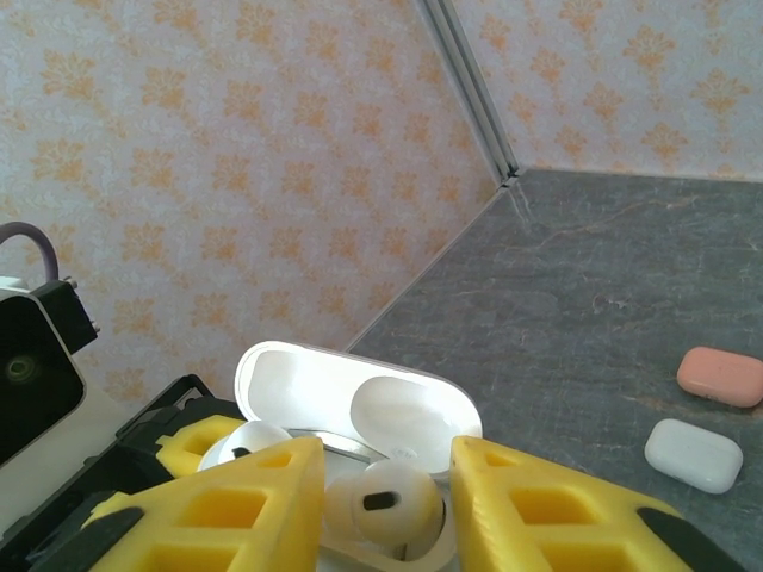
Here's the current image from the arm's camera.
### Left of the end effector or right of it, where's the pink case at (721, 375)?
Right

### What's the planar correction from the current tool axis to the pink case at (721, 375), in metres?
Right: 0.273 m, down: 0.161 m

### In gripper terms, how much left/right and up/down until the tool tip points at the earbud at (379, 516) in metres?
Left: 0.002 m, down: 0.003 m

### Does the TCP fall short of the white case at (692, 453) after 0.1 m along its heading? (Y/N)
Y

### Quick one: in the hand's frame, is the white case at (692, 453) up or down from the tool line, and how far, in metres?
Down: 0.196 m

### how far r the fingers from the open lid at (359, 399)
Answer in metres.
0.020 m

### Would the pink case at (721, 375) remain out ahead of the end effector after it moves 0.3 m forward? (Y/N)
N

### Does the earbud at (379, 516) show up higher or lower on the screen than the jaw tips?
Lower

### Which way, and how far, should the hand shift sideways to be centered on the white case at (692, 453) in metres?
Right: 0.230 m

